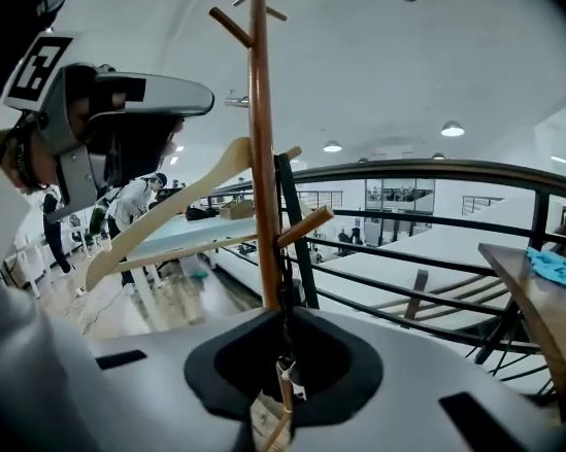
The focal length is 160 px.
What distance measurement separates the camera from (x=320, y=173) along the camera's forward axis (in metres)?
0.78

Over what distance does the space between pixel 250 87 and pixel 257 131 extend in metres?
0.07

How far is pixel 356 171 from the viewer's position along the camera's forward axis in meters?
0.65

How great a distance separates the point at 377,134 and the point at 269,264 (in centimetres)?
649.4

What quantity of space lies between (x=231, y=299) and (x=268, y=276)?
1349 mm

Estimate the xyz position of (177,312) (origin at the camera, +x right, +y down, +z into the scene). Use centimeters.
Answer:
(-88.8, 72.3, 107.1)

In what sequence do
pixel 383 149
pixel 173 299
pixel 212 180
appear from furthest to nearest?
pixel 383 149
pixel 173 299
pixel 212 180

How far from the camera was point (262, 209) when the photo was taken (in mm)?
203

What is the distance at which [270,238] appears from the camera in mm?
203

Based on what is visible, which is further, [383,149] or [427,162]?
[383,149]

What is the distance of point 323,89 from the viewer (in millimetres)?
2834

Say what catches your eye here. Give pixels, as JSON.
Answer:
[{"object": "brown desk", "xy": [533, 315]}]

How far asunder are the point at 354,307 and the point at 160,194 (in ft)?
6.36

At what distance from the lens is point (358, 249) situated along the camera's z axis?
0.73m

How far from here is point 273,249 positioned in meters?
0.20

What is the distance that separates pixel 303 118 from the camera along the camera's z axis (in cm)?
384.4

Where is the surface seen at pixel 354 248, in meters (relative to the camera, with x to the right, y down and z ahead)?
(0.361, 0.115, 0.744)

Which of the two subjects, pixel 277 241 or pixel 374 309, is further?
pixel 374 309
